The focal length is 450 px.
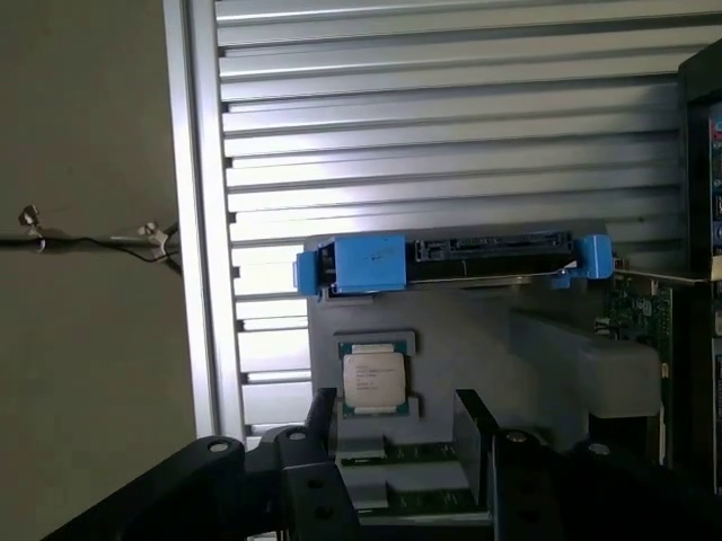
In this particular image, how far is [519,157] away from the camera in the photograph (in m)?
0.312

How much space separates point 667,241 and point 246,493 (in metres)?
0.334

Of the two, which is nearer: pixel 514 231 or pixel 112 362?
pixel 514 231

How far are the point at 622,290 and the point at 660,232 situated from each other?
0.085m

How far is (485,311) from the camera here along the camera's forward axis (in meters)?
0.309

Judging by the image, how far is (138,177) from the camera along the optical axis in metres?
1.114

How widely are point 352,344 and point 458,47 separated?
219 mm

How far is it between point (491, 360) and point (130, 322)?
106.7 centimetres

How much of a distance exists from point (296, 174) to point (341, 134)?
4.2cm

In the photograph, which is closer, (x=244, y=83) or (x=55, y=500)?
(x=244, y=83)

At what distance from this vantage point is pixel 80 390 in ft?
3.761

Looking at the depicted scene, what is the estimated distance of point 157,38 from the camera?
3.623ft

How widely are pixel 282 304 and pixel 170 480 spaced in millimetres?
236

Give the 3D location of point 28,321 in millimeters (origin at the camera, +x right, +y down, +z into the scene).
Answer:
(-868, 121, 1148)

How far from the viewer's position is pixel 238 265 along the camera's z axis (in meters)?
0.319

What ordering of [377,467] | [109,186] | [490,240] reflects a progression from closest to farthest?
[490,240]
[377,467]
[109,186]

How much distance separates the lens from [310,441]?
0.104 metres

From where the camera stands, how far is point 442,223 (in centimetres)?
31.6

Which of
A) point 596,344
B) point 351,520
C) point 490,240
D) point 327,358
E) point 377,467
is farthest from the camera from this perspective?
point 327,358

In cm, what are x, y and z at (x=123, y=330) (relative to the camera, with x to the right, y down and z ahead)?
(-60.8, 14.2, 113.2)

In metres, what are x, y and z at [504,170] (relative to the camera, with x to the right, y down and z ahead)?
(0.102, -0.074, 0.313)

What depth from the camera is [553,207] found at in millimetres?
314

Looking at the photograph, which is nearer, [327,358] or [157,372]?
[327,358]
